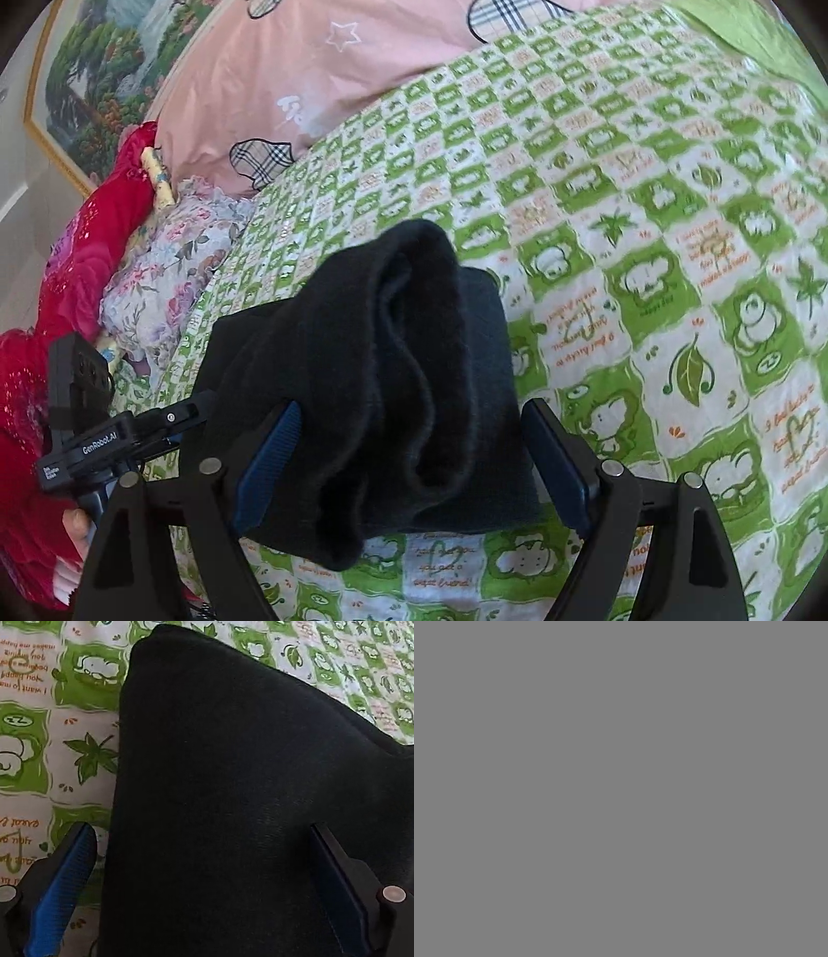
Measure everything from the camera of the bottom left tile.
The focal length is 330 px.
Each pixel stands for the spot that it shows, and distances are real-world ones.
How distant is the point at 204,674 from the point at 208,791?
49 millimetres

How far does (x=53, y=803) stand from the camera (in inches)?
5.31

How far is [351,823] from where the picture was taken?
0.438 feet

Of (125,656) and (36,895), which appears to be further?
(125,656)

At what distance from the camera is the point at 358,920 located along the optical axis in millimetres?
73

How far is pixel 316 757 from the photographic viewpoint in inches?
5.32

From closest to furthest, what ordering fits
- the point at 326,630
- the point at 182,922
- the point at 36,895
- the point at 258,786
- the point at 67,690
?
the point at 36,895
the point at 182,922
the point at 258,786
the point at 67,690
the point at 326,630

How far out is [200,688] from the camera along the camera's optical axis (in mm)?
125

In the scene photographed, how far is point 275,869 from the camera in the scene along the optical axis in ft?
0.369

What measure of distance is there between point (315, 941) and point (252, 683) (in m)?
0.106

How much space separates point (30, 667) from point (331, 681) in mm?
246

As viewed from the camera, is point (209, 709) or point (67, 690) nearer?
point (209, 709)

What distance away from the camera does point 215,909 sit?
102 millimetres

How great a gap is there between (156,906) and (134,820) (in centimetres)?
3.1

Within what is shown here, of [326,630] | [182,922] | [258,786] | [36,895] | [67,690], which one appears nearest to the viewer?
[36,895]

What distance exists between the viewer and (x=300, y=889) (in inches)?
4.48

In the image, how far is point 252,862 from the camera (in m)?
0.110

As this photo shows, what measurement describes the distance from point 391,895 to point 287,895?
1.70 inches

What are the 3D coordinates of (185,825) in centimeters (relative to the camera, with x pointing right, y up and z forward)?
(-0.7, -1.2, 10.9)

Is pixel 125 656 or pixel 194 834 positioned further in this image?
pixel 125 656

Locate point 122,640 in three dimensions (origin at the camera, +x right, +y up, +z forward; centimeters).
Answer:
(-5.3, 9.0, 18.3)

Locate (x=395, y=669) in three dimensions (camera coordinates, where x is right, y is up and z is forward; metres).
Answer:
(0.248, 0.146, 0.359)

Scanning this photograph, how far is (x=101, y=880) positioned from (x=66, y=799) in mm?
39
